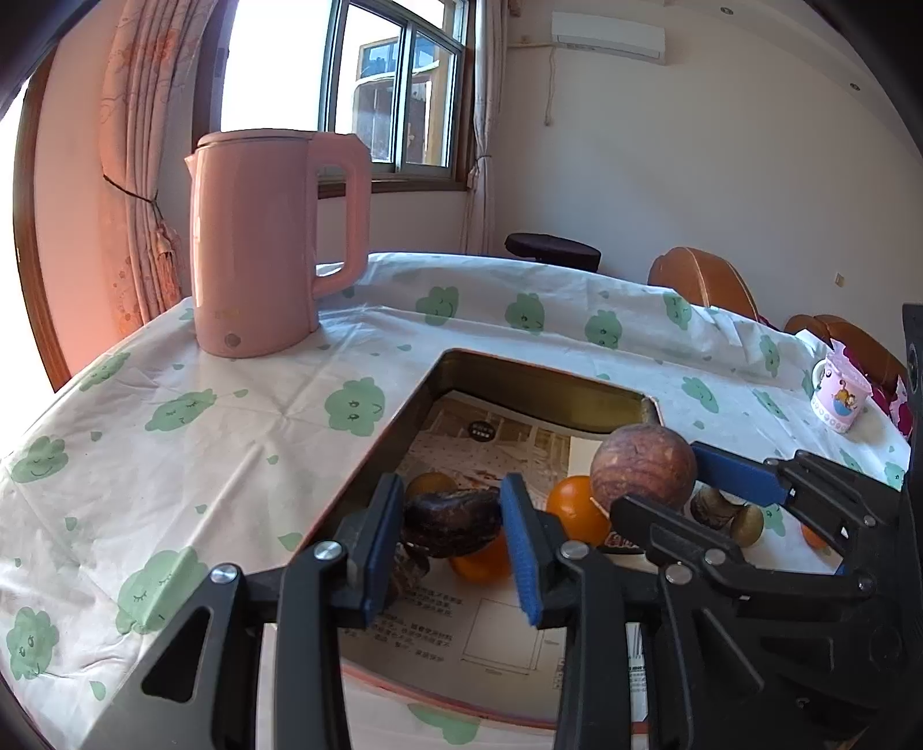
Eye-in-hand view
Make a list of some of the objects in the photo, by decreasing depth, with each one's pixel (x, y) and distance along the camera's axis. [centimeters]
- black stool: [544, 248], 184.7 cm
- brown leather chair: [705, 278], 108.2 cm
- pink electric kettle: [256, 288], 27.7 cm
- rectangular metal tray: [566, 400], 23.5 cm
- orange fruit: [570, 500], 16.0 cm
- orange fruit: [490, 564], 13.4 cm

